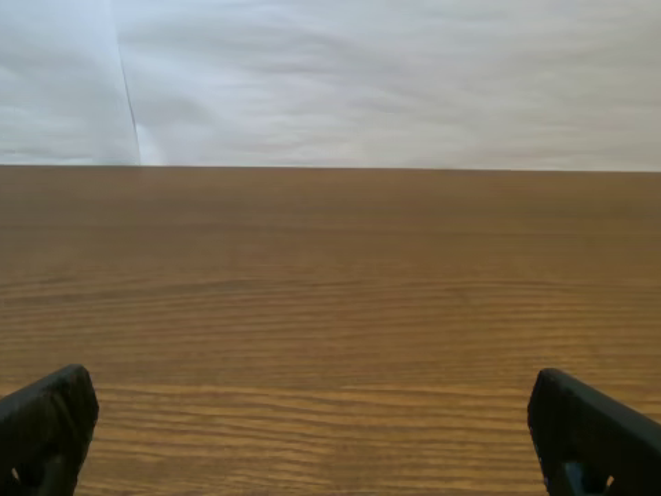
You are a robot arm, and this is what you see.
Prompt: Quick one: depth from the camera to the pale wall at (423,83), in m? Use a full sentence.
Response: The pale wall at (423,83) sits 0.579 m from the camera.

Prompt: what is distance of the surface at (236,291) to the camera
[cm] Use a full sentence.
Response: The depth of the surface at (236,291) is 40.0 cm.

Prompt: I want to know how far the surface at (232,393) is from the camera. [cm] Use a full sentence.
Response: The surface at (232,393) sits 30.6 cm from the camera.

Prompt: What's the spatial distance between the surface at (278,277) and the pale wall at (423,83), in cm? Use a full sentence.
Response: The pale wall at (423,83) lies at a distance from the surface at (278,277) of about 33.0 cm.

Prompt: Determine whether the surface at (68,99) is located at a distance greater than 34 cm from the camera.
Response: Yes

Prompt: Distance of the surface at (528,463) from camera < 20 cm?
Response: No

